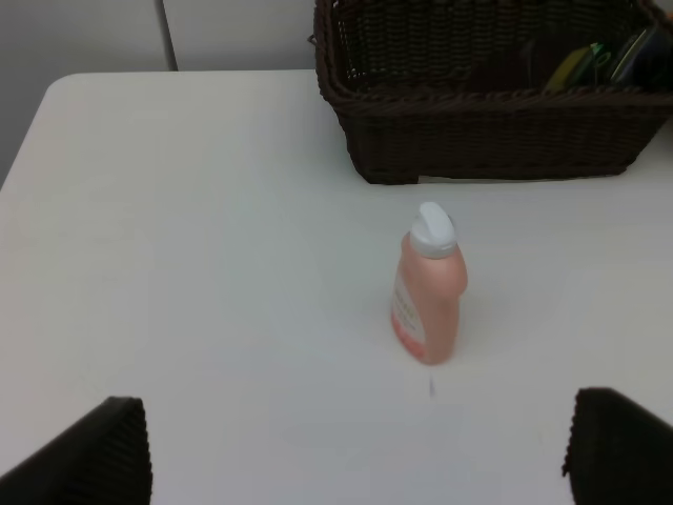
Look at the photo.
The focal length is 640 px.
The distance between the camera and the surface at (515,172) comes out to 54.0 centimetres.
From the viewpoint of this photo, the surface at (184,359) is 43.3 centimetres away.
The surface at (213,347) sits 44.0 centimetres from the camera.
